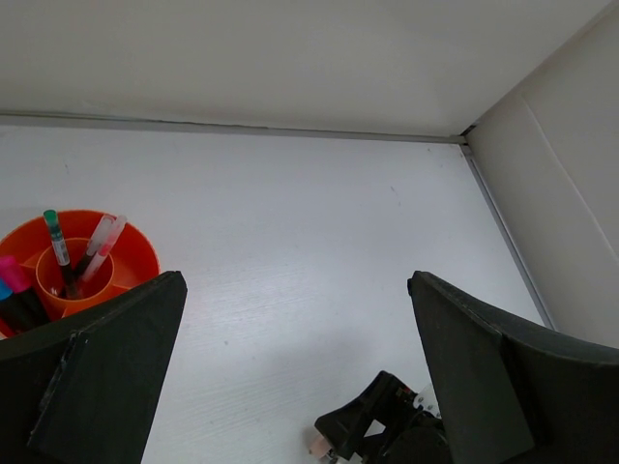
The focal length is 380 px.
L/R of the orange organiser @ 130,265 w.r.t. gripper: left
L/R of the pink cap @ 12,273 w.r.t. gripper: left
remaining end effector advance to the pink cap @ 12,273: 10 cm
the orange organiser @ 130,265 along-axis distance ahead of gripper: 16 cm
